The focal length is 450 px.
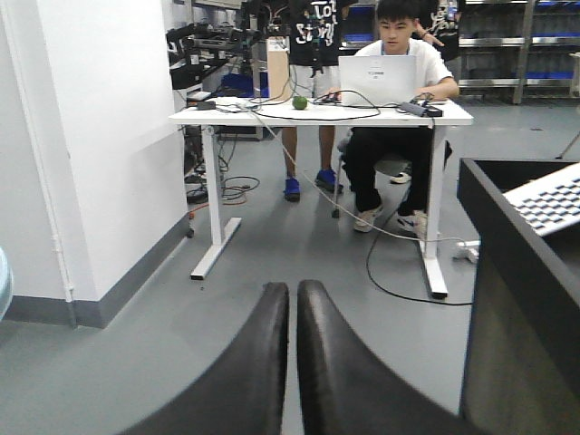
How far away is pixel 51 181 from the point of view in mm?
1534

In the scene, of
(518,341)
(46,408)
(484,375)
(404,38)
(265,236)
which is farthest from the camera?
(265,236)

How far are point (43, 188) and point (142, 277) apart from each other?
2.039 feet

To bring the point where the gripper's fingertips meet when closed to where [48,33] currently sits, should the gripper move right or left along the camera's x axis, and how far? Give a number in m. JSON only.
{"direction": "left", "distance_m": 0.750}

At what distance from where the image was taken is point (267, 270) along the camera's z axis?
2.071m

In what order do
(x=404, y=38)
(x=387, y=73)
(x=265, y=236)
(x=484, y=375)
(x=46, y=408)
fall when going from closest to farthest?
(x=484, y=375)
(x=46, y=408)
(x=387, y=73)
(x=404, y=38)
(x=265, y=236)

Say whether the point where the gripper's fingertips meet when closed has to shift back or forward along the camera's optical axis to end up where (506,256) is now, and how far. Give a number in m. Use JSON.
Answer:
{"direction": "forward", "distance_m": 0.626}

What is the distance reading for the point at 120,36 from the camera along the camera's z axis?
1798mm

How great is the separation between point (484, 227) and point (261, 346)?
0.865 metres

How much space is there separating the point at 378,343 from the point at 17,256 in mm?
1341

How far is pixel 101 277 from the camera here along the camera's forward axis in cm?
169.5

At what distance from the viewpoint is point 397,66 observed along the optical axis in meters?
1.848

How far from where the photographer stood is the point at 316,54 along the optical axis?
2.172 metres

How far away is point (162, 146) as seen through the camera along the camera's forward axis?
216.8cm

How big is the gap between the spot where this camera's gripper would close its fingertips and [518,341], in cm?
82.7

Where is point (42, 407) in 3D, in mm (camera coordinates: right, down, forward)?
(-733, 605, 1331)

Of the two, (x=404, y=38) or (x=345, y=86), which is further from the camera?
(x=404, y=38)

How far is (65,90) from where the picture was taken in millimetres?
1483

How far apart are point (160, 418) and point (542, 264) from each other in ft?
2.133

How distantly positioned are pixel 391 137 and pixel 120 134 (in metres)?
1.249

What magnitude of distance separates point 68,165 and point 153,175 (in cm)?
58.3

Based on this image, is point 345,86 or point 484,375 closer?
point 484,375

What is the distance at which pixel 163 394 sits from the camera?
137.0 cm

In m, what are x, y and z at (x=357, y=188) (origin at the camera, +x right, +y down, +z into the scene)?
(0.362, -0.081, 2.404)

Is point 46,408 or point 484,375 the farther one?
point 46,408

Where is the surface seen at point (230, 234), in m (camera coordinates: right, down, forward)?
(-0.320, 0.168, 2.403)

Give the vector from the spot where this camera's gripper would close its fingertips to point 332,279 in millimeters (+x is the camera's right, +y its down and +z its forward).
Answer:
(185, 309, 1859)
